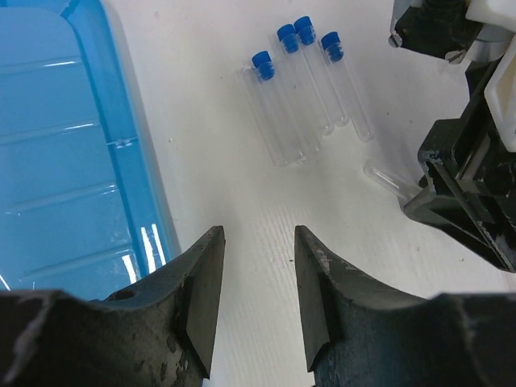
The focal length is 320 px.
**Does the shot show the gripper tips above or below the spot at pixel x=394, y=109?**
below

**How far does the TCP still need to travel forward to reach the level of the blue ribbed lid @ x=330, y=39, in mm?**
~153 mm

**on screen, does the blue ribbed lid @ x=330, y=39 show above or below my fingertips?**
above

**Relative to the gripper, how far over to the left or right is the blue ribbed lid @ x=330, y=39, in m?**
0.054 m to the right

